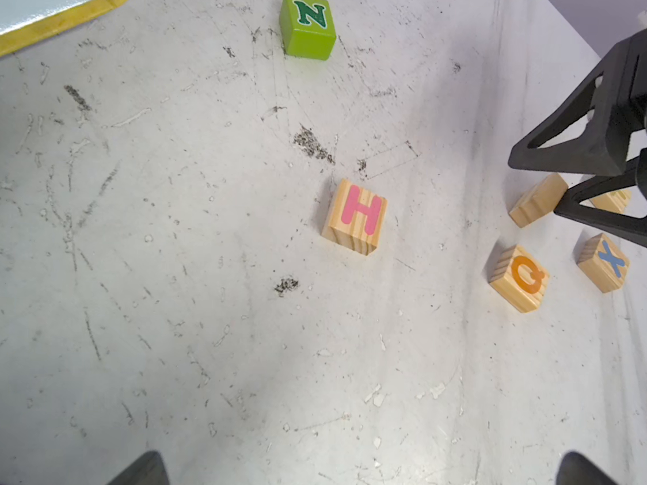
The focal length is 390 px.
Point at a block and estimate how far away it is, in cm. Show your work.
Location: (309, 35)
Opposite edges: (280, 22), (334, 30)
Apparent size = √((334 − 280)² + (30 − 22)²) = 55 px
Actual size ≈ 3.4 cm
Depth = focal length × actual size ÷ apparent size = 390 × 3.4 ÷ 55 = 24.1 cm
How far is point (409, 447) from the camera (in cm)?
19.8
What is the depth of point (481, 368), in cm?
23.2
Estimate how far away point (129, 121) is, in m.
0.19
